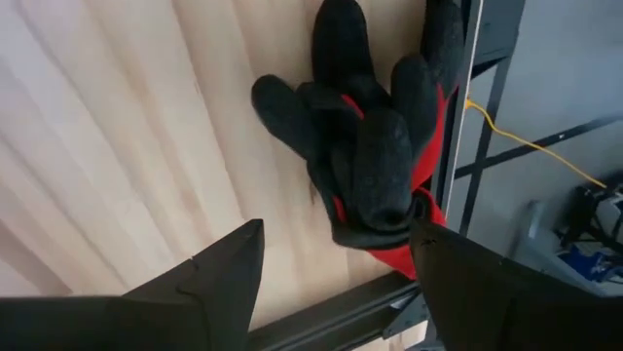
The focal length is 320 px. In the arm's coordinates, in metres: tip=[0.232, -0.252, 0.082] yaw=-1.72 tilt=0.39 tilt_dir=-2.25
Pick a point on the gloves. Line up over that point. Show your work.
Gloves: at (375, 146)
Where the gripper would land: (282, 143)
Offset right in the image ~ 0.033 m
Offset up in the image ~ 0.011 m
Image right, in the arm's axes = (cos(yaw), sin(yaw)) = (cos(-1.72), sin(-1.72)) = (-0.149, -0.989)
Image up, in the arm's axes = (-sin(yaw), cos(yaw)) = (0.989, -0.149)
Move = offset right * image right + offset up * image up = 0.033 * (-0.149, -0.989) + 0.011 * (0.989, -0.149) = (0.006, -0.034) m
Goal = tip + move = (0.232, -0.252) + (0.006, -0.034) = (0.238, -0.286) m
Length of the move = sqrt(0.006**2 + (-0.034)**2) = 0.035 m
Lined up already (within 0.02 m)? 0.035 >= 0.02, so no
